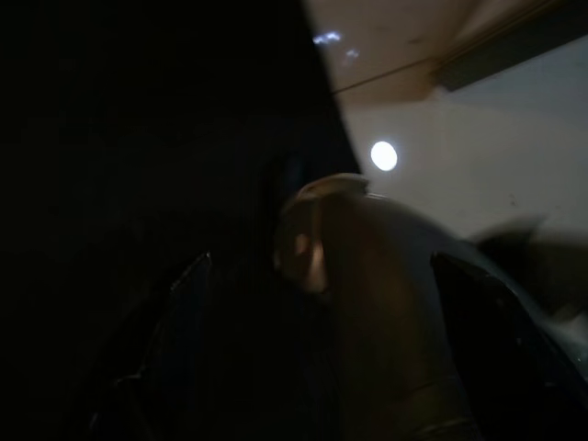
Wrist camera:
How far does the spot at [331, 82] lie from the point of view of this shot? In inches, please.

about 23.1in

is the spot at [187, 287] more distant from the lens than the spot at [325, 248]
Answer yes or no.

no

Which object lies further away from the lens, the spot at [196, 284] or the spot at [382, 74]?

the spot at [382, 74]

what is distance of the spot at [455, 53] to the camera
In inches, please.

about 25.0in

